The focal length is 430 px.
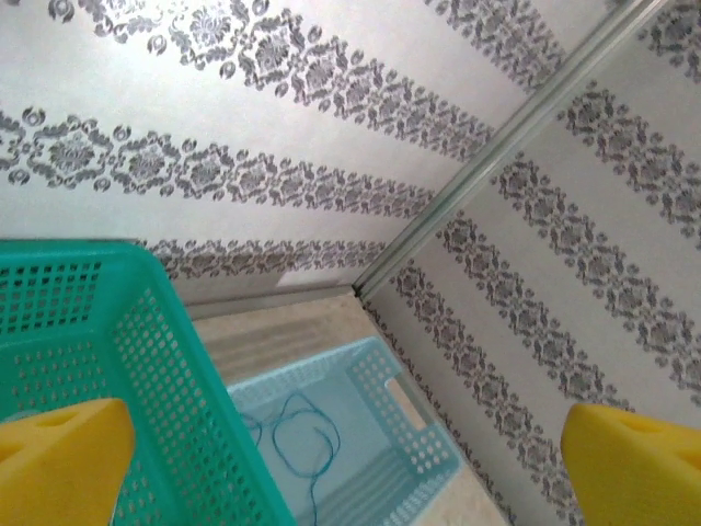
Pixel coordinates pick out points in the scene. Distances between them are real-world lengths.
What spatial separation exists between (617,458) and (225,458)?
35.7cm

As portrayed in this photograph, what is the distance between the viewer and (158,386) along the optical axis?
416 millimetres

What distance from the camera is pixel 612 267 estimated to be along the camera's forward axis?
0.617 meters

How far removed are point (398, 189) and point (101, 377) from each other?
465 millimetres

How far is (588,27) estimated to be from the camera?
1.895 feet

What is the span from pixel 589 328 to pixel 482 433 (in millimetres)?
262

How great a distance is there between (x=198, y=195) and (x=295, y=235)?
0.187m

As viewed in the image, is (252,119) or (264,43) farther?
(252,119)

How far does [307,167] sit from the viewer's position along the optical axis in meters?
0.506

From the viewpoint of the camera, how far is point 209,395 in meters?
0.385

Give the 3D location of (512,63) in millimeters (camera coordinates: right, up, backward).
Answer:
(218, 263, -551)

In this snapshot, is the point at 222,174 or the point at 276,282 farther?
the point at 276,282

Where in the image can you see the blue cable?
(294, 439)

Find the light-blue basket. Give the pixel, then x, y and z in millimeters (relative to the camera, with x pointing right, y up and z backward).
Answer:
(405, 439), at (87, -241, -599)

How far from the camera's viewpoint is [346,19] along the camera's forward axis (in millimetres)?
370

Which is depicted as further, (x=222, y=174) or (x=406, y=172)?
(x=406, y=172)

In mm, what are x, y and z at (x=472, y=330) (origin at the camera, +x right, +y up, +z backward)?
(228, -112, -757)

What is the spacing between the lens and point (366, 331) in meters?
0.766

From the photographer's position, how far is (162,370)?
414 millimetres
